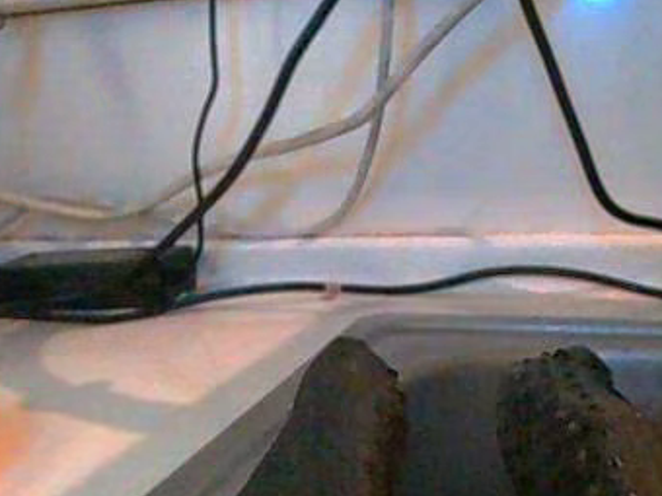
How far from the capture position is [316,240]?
1.829ft

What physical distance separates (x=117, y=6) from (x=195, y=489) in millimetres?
407

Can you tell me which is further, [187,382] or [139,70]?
[139,70]

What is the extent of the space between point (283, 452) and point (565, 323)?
378 millimetres

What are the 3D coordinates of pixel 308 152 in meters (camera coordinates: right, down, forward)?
(-0.014, -0.065, 0.544)

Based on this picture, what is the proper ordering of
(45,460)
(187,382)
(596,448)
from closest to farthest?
(596,448) < (45,460) < (187,382)

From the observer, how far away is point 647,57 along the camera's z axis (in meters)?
0.454

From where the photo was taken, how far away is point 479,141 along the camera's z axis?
19.75 inches

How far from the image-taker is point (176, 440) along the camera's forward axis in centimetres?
33.2

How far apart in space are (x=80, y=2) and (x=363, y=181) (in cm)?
23.8

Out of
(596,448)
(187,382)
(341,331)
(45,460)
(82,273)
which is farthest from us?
(82,273)

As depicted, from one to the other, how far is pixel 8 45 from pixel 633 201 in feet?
1.545

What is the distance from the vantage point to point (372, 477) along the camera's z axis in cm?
7.1

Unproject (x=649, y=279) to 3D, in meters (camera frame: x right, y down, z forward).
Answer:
(0.198, 0.019, 0.466)

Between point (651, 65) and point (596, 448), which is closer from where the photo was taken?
point (596, 448)

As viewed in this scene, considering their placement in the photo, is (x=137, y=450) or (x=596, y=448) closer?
(x=596, y=448)

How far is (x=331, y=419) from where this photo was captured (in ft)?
0.256

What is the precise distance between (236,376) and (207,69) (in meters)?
0.247

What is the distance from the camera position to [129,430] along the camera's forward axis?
1.136 ft

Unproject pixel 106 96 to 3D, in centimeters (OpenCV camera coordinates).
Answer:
(-16.3, -11.0, 59.6)

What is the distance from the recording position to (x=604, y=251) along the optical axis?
0.479 metres

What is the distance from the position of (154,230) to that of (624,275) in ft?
1.105

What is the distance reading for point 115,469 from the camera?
1.014 ft
